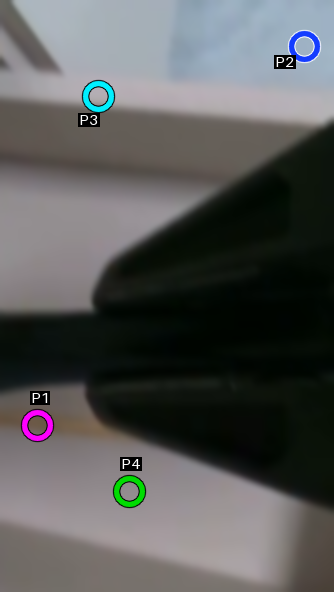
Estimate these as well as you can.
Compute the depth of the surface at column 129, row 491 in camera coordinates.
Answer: About 502mm.
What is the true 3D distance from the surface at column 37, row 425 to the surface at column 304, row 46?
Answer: About 663mm.
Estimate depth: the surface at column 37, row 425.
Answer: About 522mm.
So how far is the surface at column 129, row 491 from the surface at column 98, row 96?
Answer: About 318mm.
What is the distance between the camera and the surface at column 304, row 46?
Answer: About 893mm.
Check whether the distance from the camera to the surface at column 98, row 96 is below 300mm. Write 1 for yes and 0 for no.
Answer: 0
